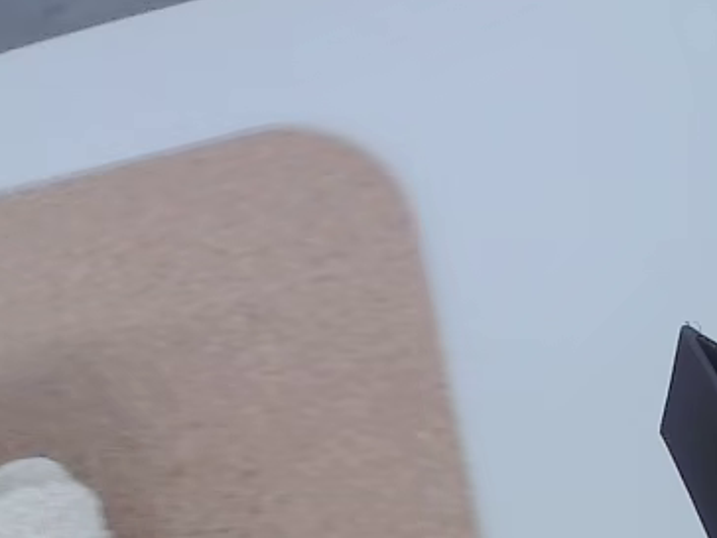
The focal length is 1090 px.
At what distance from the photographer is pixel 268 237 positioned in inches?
12.56

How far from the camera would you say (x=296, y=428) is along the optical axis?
30.0 centimetres

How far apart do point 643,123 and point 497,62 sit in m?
0.051

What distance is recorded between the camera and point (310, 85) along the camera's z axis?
0.339m

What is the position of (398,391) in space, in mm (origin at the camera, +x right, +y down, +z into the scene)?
(11, 34, 302)

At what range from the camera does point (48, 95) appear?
0.344 metres

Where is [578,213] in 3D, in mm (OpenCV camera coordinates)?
(66, -16, 321)

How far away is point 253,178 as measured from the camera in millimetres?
326

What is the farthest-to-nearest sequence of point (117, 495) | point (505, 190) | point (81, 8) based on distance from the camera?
point (81, 8) > point (505, 190) > point (117, 495)

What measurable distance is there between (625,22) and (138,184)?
0.167m

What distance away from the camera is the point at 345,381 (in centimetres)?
30.4

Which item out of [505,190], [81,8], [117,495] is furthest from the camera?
[81,8]

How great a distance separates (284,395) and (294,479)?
0.080 ft

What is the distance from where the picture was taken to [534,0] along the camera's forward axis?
0.348 m

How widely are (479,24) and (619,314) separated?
0.106 metres

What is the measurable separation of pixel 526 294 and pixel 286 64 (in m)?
0.106

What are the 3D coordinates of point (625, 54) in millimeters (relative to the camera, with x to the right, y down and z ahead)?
(88, -69, 340)

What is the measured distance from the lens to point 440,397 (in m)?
0.301

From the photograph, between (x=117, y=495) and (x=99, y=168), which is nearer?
(x=117, y=495)

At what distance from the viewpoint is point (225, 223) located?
321 millimetres

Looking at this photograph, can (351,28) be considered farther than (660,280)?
Yes

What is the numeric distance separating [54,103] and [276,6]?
0.080 meters
